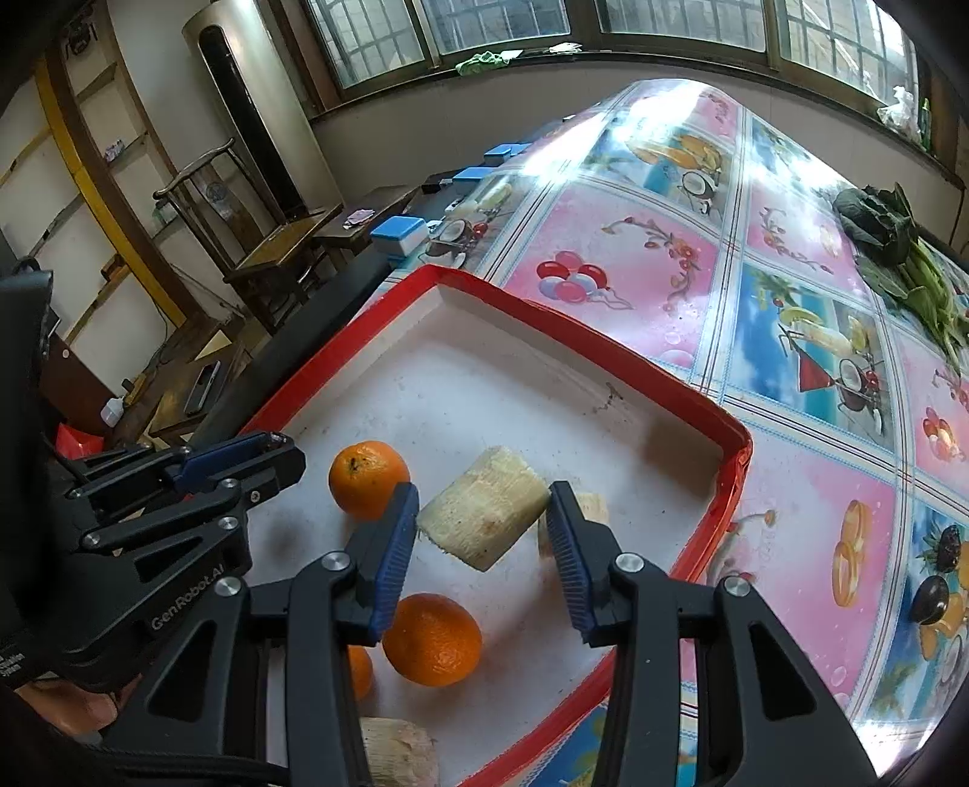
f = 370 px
Along the image's vertical axis, the pale sugarcane chunk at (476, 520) is displaced from the tray at (452, 367) in this direction: down.
The depth of the pale sugarcane chunk relative to the tray at (452, 367), from the camera's perspective: closer.
